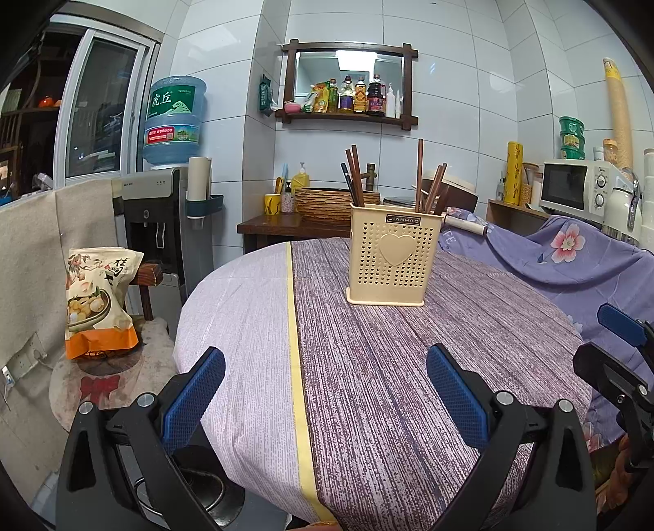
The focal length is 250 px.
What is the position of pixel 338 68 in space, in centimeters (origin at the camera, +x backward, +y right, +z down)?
(-107.4, 6.7, -118.0)

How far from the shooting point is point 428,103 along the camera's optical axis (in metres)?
1.09

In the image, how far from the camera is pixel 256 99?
92.6cm

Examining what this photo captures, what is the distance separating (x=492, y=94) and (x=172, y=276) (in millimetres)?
1968

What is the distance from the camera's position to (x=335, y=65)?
3.497ft

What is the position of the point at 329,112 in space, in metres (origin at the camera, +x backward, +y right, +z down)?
(-1.116, 0.015, -0.852)

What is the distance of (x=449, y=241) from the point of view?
2.985 ft

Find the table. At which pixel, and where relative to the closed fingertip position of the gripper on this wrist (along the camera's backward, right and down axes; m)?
(368, 387), offset (-0.104, 0.042, 0.080)

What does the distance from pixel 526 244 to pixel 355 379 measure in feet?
3.11

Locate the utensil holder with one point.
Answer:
[394,253]

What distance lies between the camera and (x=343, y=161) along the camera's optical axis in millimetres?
1276

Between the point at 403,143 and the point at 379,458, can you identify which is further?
the point at 403,143

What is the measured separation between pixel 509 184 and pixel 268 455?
4.940ft

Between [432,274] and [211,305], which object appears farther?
[432,274]

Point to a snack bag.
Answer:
(100, 302)

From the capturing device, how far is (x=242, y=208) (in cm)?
102.9

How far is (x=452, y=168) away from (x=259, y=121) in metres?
1.07

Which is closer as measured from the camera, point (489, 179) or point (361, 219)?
point (361, 219)

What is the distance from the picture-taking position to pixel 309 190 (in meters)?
0.97

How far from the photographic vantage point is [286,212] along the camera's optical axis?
127.1 cm
